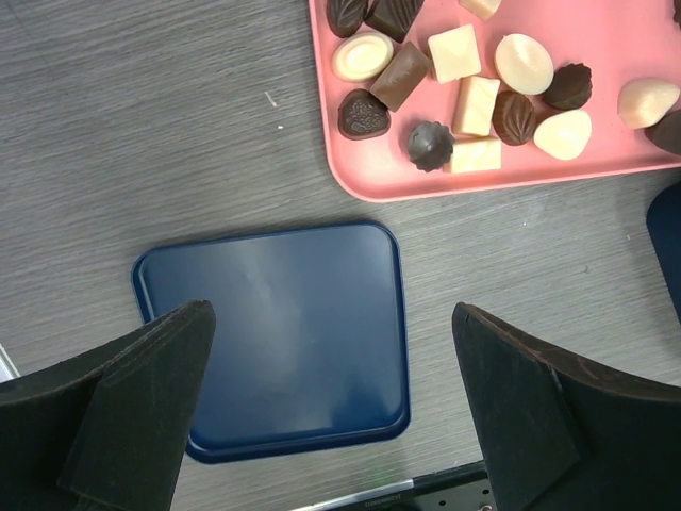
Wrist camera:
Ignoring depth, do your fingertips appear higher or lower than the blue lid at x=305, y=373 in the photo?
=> higher
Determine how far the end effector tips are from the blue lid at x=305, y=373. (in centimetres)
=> 19.4 centimetres
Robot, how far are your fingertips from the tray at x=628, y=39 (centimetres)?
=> 26.7 centimetres
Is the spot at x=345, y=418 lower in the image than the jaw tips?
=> yep
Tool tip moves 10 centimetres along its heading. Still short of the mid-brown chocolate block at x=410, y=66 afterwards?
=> yep
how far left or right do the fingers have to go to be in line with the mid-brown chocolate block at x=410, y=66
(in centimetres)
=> 4.5 centimetres right
